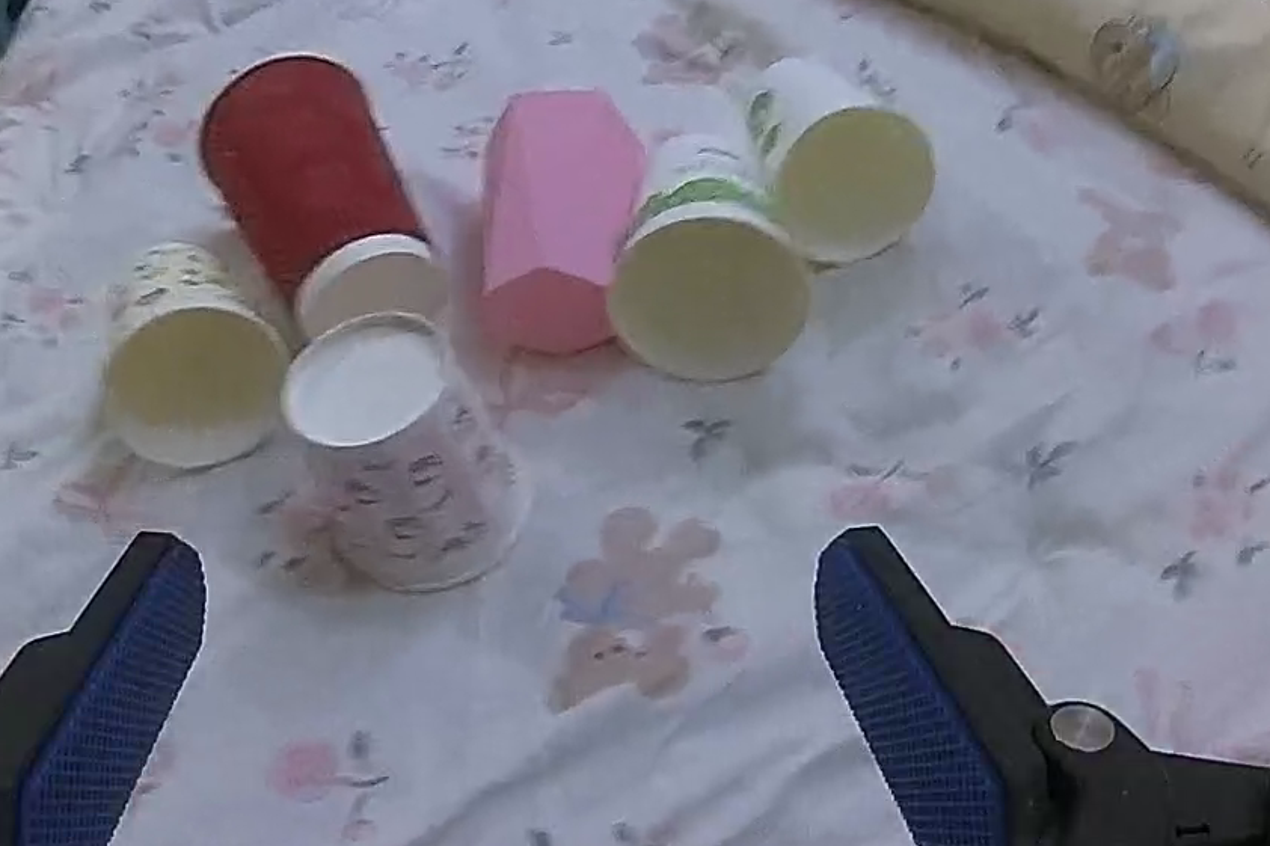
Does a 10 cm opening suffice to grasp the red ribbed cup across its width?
yes
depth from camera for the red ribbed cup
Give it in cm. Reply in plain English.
37.7 cm from the camera.
